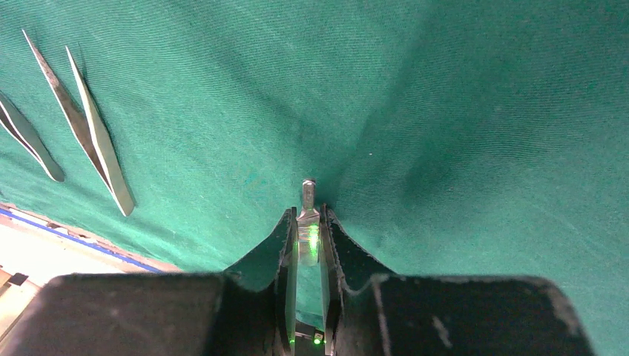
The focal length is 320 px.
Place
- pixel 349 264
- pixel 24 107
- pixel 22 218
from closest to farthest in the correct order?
pixel 349 264
pixel 24 107
pixel 22 218

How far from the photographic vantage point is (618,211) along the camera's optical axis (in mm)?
101

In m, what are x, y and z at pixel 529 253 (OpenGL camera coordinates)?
(0.089, -0.030, -0.130)

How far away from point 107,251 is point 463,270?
13.92 inches

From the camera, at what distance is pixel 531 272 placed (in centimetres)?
14.0

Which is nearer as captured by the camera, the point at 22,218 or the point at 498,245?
the point at 498,245

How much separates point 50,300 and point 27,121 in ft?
0.663

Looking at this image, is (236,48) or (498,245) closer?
(236,48)

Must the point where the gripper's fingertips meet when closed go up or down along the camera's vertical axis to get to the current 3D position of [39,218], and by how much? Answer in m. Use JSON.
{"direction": "down", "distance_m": 0.024}

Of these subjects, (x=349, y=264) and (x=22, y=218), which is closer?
(x=349, y=264)

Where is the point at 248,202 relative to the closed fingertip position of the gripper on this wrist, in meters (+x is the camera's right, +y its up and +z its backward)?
(-0.032, 0.005, -0.020)

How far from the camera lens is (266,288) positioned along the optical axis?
0.062 meters

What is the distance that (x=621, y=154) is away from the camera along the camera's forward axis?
3.42 inches

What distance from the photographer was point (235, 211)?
18.2cm

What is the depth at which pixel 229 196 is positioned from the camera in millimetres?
170

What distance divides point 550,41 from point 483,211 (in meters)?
0.066

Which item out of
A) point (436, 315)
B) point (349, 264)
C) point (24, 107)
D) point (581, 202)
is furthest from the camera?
point (24, 107)

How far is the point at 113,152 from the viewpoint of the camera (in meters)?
0.173

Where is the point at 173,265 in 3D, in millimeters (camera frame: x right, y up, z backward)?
(-131, -82, -300)

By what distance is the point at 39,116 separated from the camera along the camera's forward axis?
6.65 inches

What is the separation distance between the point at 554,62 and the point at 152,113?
5.54 inches

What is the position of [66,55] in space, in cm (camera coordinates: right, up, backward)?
(-9.8, 4.9, -12.6)

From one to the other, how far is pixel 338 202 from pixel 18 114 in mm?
180

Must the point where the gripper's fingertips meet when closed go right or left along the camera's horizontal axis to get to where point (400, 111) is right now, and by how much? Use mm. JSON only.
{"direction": "right", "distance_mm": 29}

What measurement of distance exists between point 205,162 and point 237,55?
66 mm

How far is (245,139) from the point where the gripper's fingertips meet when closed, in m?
0.046

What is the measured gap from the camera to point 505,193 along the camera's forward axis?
110 millimetres
